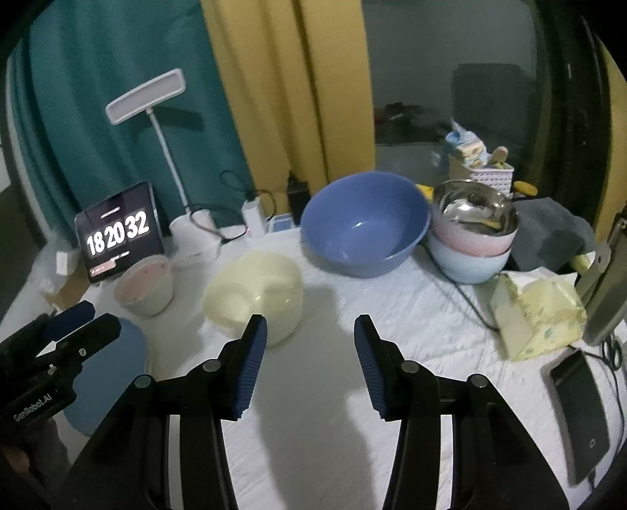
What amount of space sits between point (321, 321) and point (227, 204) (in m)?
0.339

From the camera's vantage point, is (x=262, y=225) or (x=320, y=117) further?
(x=262, y=225)

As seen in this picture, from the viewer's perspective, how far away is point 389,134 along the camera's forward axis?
1.930ft

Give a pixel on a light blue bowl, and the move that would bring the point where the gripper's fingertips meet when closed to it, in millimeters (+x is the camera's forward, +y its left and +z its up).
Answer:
(466, 263), offset (103, -176, 28)

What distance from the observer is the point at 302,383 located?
22.4 cm

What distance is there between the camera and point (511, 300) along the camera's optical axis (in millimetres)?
186

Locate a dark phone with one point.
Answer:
(580, 416)

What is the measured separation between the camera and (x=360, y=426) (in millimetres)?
177

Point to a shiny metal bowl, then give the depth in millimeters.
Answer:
[476, 206], 258 millimeters

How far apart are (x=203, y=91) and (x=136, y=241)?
0.340 meters

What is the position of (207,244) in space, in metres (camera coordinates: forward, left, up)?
(0.445, 0.203, 0.023)

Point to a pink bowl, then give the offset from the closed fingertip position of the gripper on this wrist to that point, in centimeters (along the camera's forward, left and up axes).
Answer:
(470,237), offset (8.2, -16.6, 5.6)

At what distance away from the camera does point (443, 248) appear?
25.2cm

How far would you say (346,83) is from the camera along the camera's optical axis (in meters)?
0.297

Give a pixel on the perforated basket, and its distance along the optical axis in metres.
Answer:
(486, 175), 0.291 metres

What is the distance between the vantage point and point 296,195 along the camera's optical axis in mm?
387

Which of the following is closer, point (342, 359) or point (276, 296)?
point (342, 359)

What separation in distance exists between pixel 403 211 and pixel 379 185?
0.052 meters

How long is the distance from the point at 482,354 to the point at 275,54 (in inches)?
19.98

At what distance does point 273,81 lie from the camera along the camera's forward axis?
324 millimetres

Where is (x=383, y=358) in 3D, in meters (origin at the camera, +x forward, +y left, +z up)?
(0.082, -0.027, -0.038)

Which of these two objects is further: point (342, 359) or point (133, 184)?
point (133, 184)
